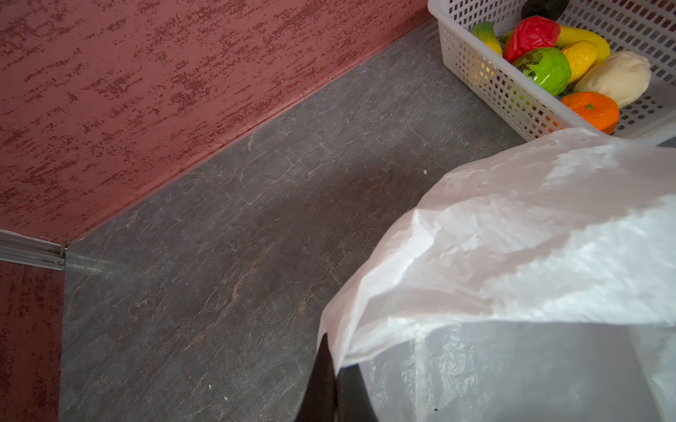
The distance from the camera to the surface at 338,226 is 38 centimeters.
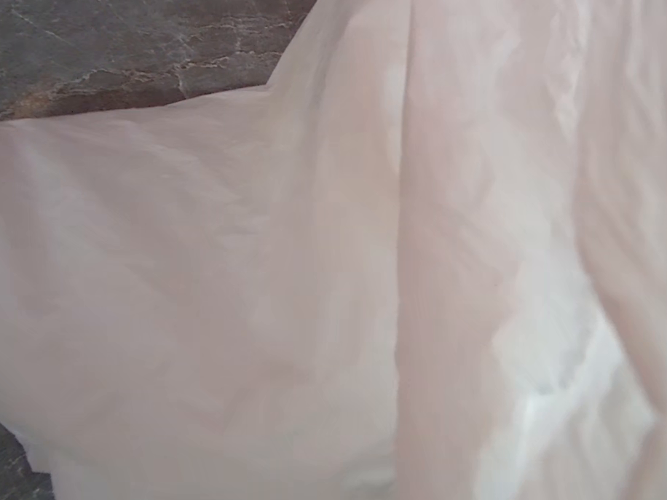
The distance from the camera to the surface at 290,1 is 30 centimeters.
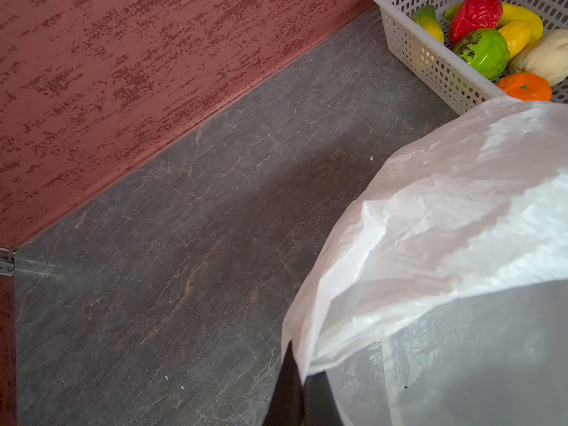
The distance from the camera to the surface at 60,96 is 41 centimeters.
